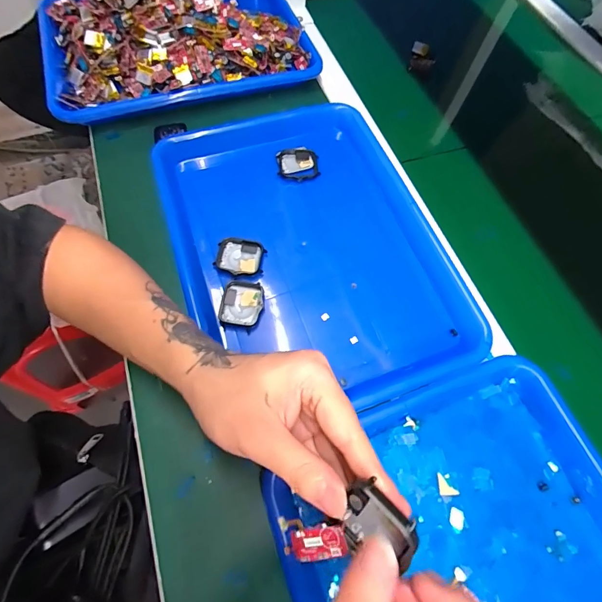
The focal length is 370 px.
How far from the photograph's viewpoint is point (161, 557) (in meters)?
0.291

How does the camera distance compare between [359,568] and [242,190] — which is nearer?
[359,568]

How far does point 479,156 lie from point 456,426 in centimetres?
150.8

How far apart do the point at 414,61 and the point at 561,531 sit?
548mm

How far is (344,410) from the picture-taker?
0.667 feet

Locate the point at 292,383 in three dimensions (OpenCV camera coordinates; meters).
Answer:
(-0.005, 0.043, 0.209)

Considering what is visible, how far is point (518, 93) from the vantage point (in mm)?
1254

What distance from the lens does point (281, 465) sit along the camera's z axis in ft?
0.666

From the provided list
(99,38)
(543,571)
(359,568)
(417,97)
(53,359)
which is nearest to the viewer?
(359,568)

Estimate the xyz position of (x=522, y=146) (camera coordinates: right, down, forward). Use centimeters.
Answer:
(86.7, -61.5, 139.9)

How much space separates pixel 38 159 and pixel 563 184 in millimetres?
1909

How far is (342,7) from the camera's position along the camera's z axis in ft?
1.877

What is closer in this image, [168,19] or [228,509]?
[228,509]

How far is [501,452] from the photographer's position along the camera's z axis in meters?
0.319

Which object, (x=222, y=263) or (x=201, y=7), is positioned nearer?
(x=222, y=263)

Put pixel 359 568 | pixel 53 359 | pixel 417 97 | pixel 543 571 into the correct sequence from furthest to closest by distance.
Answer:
pixel 53 359 > pixel 417 97 > pixel 543 571 > pixel 359 568

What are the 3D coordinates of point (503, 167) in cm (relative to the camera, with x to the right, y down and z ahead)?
(84.1, -56.7, 149.5)

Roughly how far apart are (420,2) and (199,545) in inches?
33.26

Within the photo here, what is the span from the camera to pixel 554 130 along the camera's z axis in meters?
1.294

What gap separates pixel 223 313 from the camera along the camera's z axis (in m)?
0.344

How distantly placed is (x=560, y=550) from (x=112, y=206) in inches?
22.92

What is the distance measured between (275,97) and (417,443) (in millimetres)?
428

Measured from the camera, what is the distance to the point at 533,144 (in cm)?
136.2
